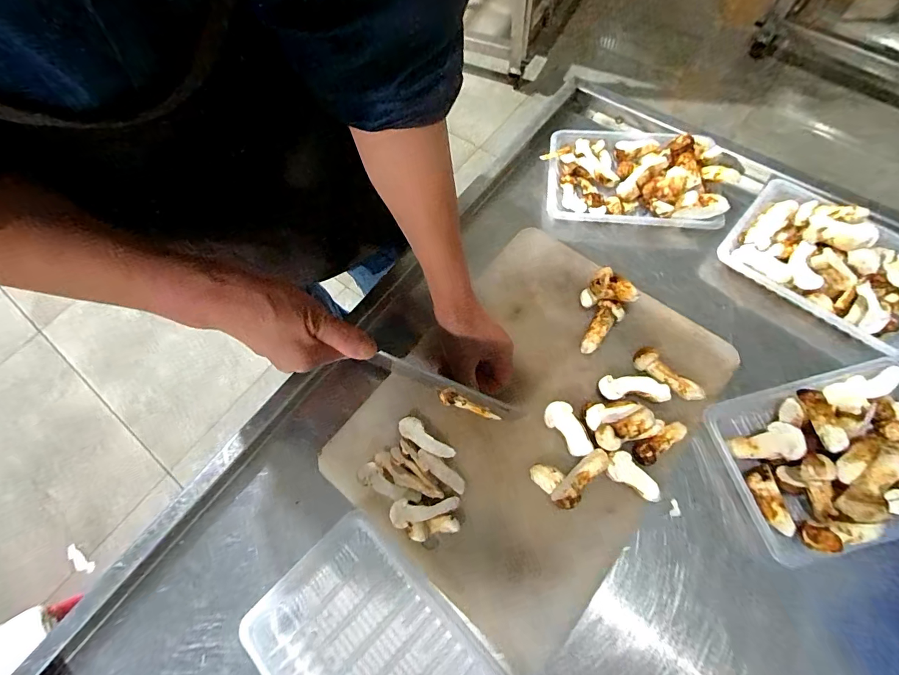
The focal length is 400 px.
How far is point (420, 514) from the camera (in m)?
0.389
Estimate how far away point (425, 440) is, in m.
0.415
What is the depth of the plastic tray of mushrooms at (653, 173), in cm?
51.4
